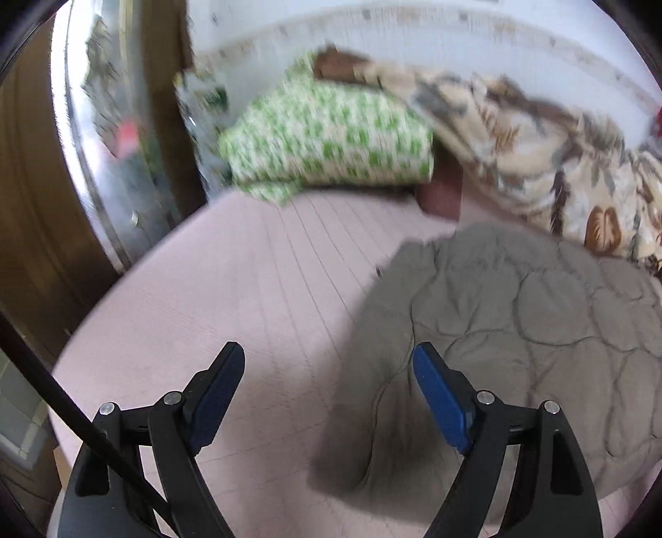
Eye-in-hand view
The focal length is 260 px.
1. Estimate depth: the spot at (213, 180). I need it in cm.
Looks like 81.1 cm.
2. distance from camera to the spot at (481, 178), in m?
Maybe 0.409 m.
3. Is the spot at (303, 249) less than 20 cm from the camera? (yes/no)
No
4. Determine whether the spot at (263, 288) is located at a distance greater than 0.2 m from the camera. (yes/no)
Yes
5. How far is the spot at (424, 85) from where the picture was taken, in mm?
That's 379 mm.
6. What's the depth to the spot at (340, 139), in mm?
Approximately 440 mm.
